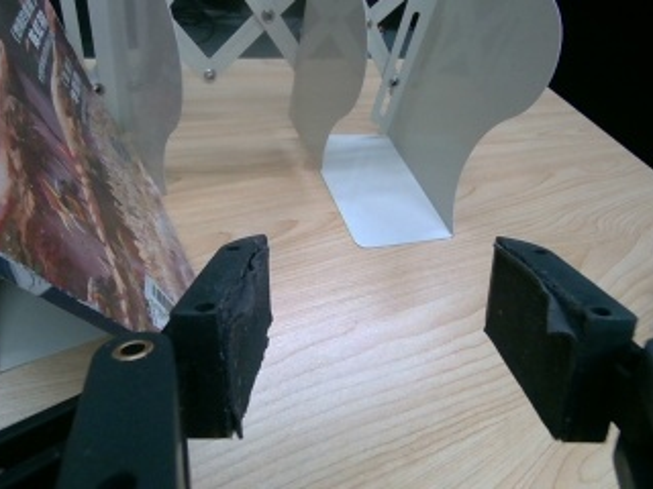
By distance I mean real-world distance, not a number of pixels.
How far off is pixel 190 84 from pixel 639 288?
433mm

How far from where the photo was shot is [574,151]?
49.5cm

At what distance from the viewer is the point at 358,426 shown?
234 mm

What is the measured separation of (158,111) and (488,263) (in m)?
0.254

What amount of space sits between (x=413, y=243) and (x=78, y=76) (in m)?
0.243

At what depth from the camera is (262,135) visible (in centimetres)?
38.4

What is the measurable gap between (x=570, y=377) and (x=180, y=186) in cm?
29.8

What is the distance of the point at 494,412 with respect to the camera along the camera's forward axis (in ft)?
0.842

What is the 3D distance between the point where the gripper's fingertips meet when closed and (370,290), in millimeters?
187

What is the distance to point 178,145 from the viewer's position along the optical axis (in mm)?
351

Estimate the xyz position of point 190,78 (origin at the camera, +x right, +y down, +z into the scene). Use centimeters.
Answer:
(-12.8, -15.7, 42.0)

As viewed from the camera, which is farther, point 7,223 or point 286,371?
point 286,371

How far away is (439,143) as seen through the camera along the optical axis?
1.158 ft

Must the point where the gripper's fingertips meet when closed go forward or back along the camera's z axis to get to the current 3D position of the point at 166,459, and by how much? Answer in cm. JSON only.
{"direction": "back", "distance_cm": 6.5}

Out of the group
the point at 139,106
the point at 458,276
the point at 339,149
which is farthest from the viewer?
the point at 339,149

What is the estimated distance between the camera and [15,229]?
12.7 centimetres

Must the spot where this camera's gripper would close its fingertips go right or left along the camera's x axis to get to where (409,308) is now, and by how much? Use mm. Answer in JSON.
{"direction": "right", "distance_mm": 43}

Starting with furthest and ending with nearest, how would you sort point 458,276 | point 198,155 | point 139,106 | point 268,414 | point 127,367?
point 198,155 > point 458,276 > point 139,106 > point 268,414 > point 127,367

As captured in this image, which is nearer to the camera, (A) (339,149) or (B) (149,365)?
(B) (149,365)

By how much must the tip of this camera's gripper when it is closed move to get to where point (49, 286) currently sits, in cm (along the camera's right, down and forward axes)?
(-9.2, 0.4, 1.6)

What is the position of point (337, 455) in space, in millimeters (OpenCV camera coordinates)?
(6, 107, 223)

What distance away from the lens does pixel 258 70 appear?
45.9 centimetres

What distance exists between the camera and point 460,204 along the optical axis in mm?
383

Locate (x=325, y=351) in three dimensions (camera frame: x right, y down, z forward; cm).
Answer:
(0.0, 6.3, 25.9)

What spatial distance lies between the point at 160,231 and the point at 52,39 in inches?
4.41

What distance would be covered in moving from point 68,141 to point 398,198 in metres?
0.242
